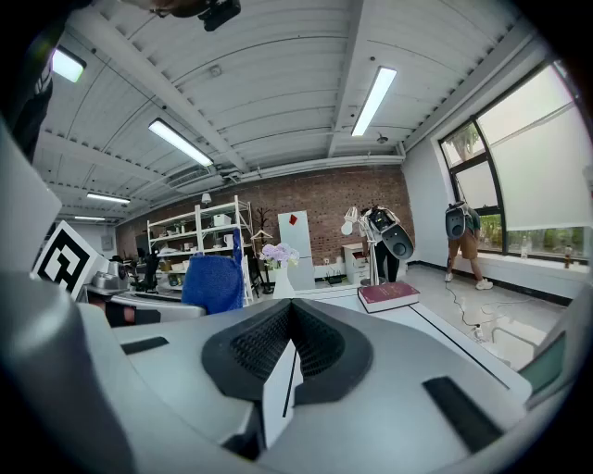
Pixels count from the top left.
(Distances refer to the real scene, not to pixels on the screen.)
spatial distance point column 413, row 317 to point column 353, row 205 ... 290 cm
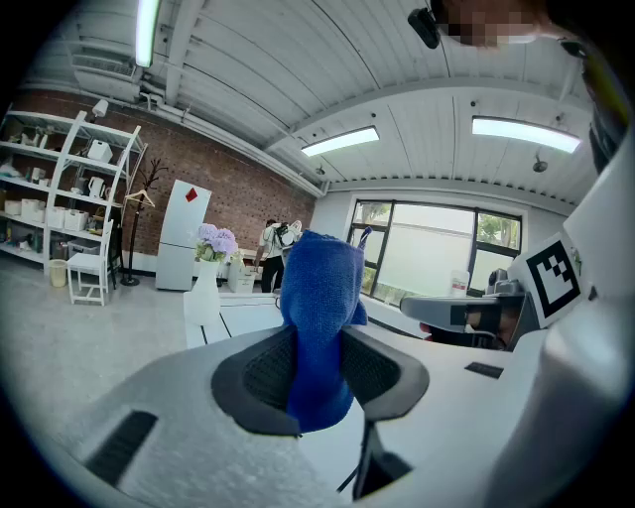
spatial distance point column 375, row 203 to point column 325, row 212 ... 126 cm
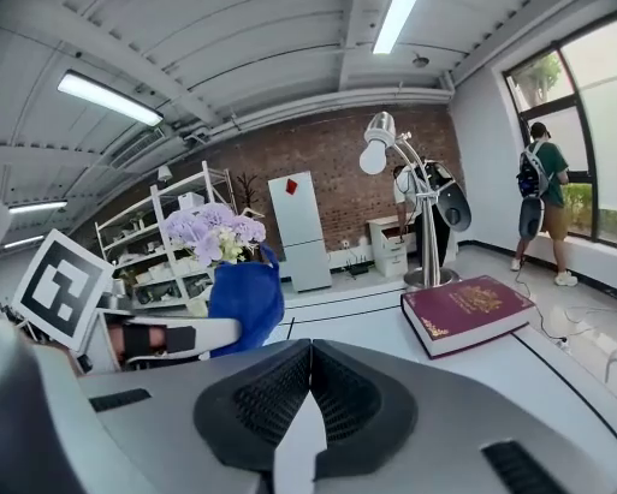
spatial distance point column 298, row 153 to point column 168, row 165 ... 235 cm
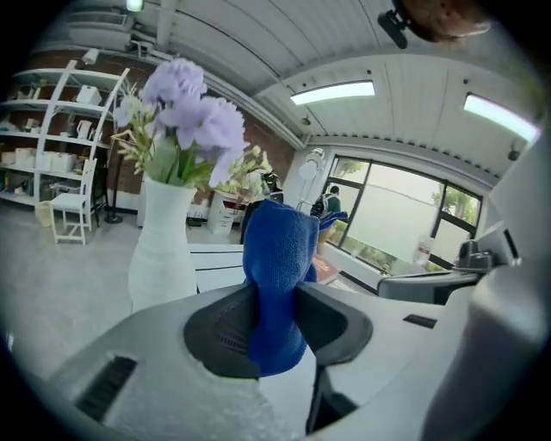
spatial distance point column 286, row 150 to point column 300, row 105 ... 134 cm
